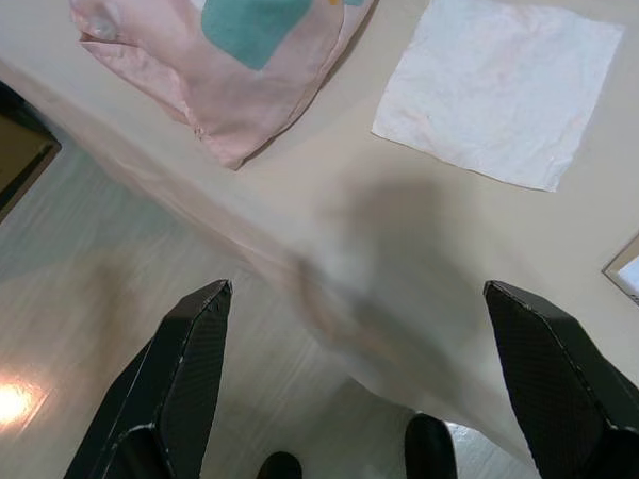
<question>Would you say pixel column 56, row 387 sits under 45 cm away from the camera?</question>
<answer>No.</answer>
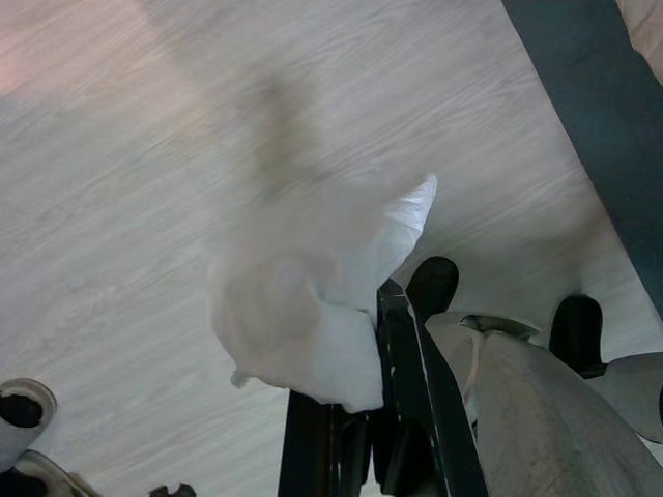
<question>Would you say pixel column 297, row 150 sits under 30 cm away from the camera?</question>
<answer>No.</answer>
